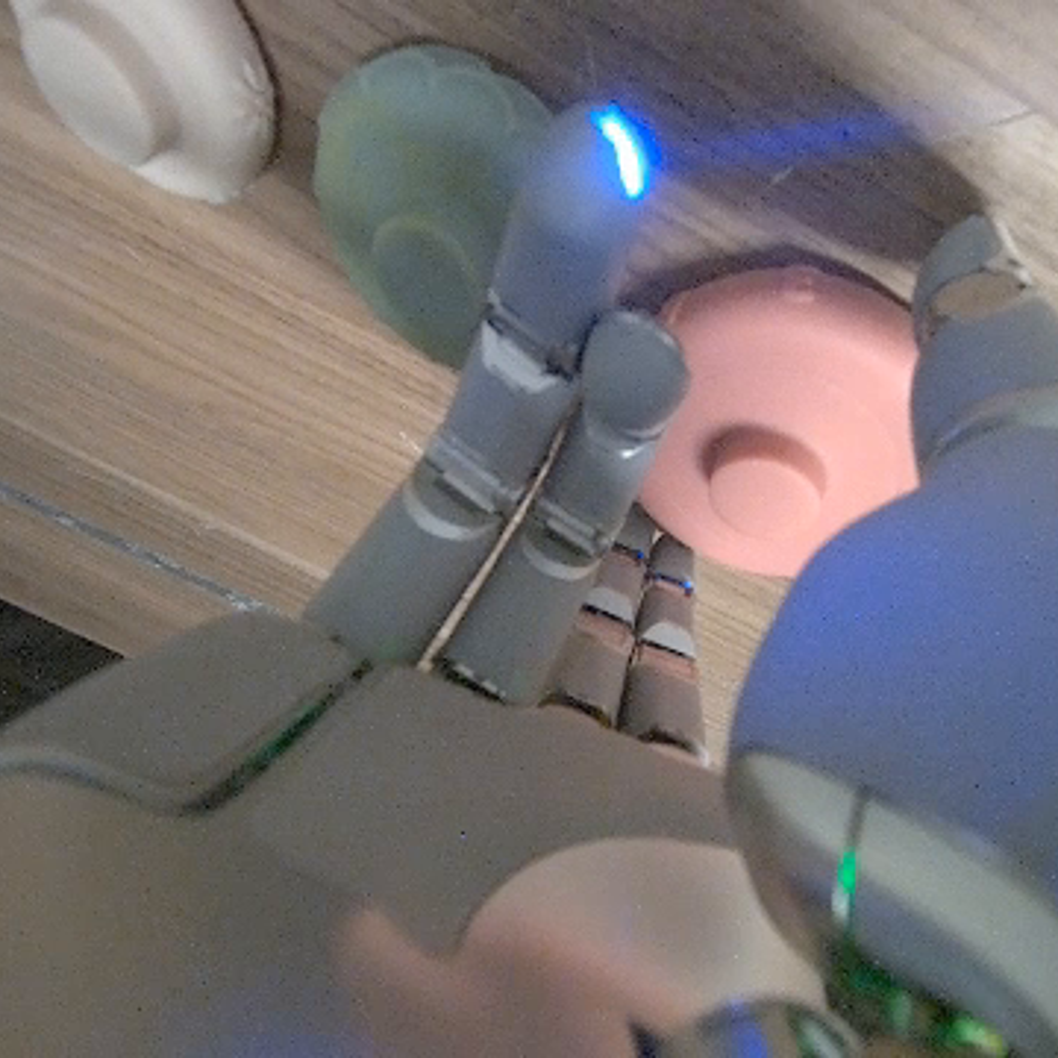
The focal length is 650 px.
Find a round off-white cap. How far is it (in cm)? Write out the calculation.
Location: (148, 69)
Endpoints: (48, 101), (271, 101)
Size in the image = 271 - 48 = 223 px
Actual size ≈ 4.4 cm
Depth = focal length * actual size / size in the image = 650 * 4.4 / 223 = 12.8 cm
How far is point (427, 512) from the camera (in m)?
0.094
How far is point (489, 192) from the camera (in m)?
0.127
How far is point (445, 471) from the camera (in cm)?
9.7
